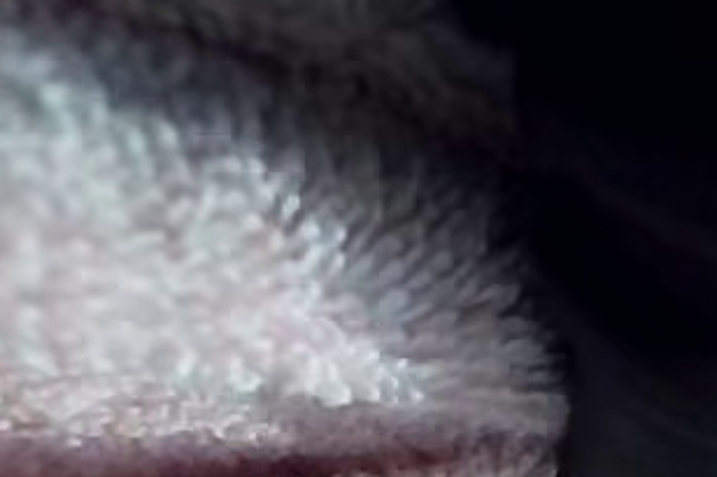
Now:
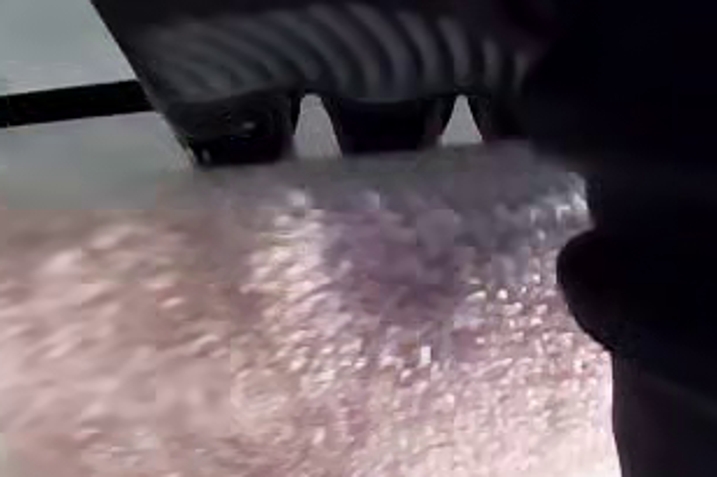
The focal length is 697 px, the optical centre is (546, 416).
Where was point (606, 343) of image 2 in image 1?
on the gripper
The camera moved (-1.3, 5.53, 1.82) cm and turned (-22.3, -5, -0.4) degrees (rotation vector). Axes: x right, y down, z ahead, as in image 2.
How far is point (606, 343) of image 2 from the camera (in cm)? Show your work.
Same point in image 1: it moves with the camera, so can't triangulate
Depth by eye ≈ 6.2 cm
